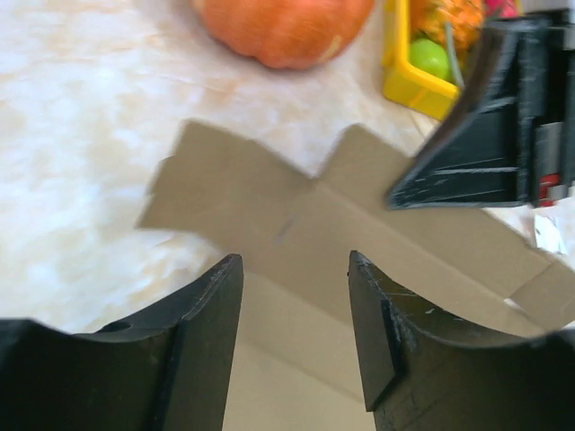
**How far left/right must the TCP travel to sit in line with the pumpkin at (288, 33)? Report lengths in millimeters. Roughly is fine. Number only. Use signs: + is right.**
-7

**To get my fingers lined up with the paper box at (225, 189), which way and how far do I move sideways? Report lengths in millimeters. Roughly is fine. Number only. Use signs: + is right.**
-50

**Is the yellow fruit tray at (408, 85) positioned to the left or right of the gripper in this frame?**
right

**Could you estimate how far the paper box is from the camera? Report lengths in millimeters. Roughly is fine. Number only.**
250

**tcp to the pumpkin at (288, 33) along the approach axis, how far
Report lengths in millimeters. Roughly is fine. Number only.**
272

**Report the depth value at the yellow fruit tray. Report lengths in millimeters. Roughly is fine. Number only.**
437

